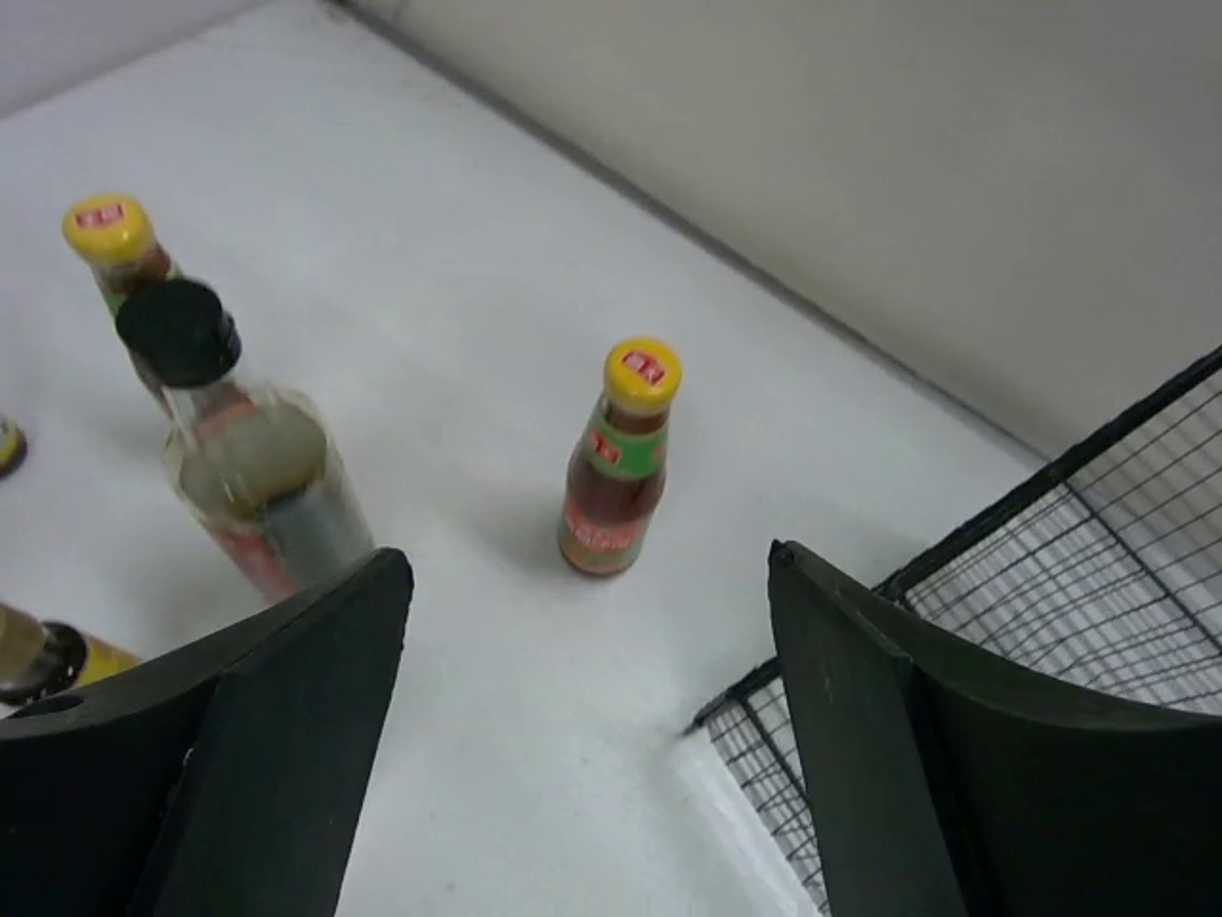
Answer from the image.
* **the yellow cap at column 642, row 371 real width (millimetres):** 32
